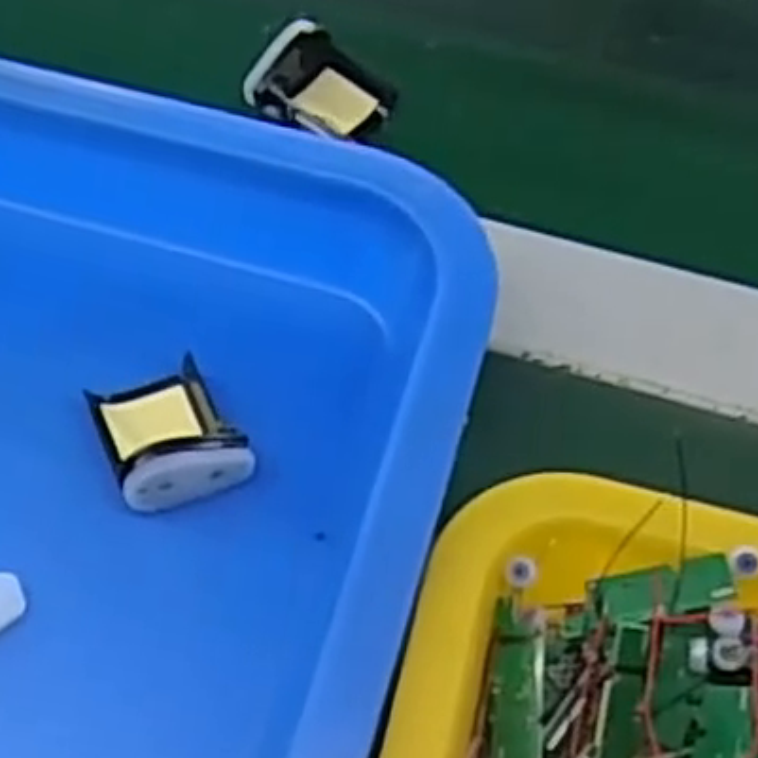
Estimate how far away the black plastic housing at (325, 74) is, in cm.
43.3
